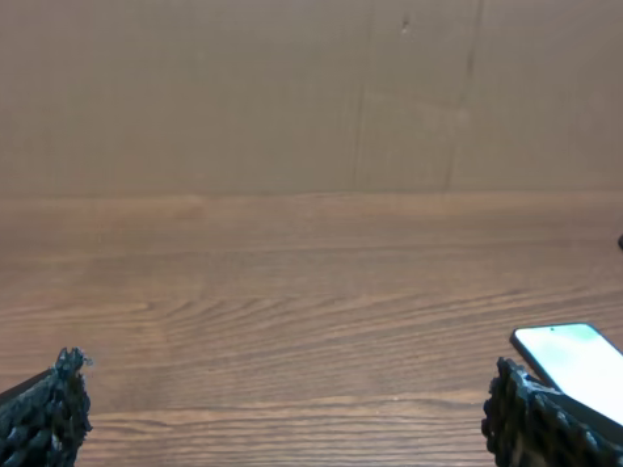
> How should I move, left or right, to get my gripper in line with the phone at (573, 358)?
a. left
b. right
b
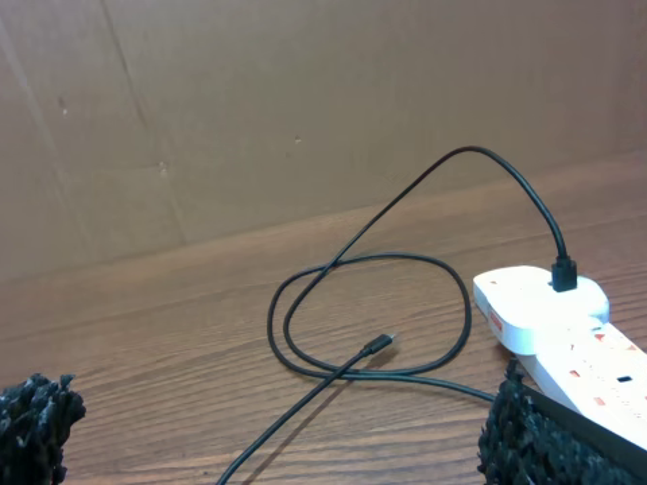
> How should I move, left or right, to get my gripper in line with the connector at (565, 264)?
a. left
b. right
b
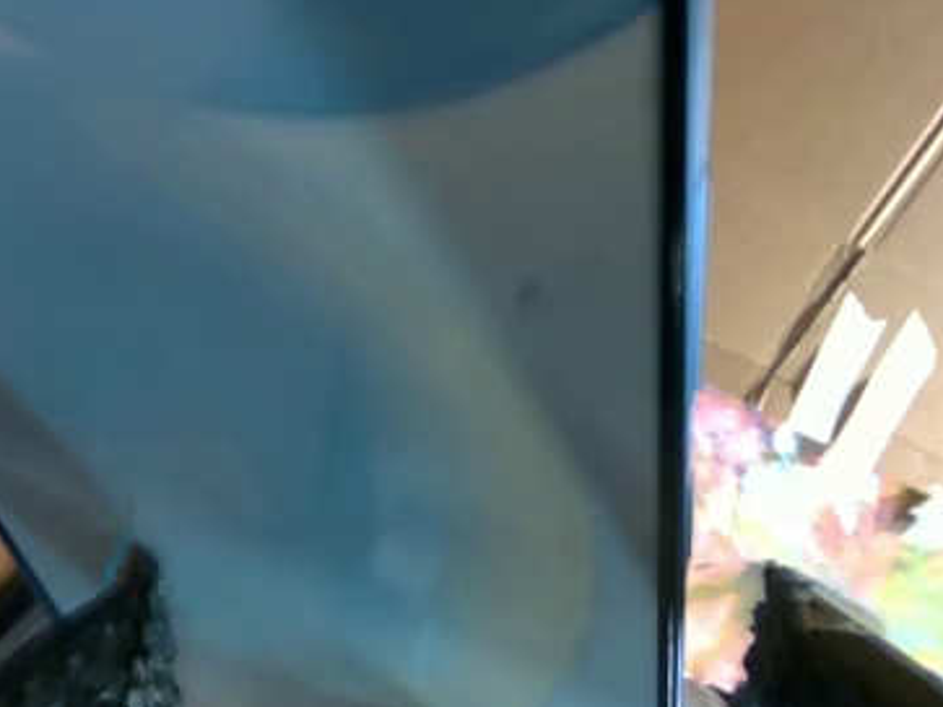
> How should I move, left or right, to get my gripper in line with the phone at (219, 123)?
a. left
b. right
a
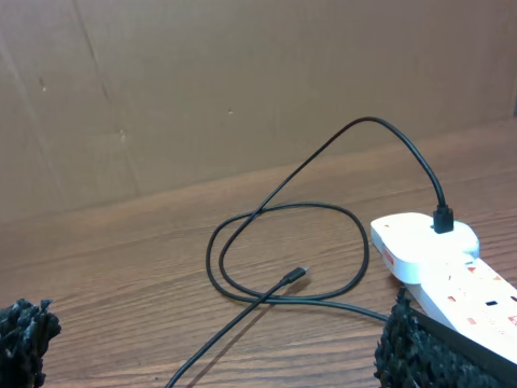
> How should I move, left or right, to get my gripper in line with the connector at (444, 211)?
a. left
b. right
b
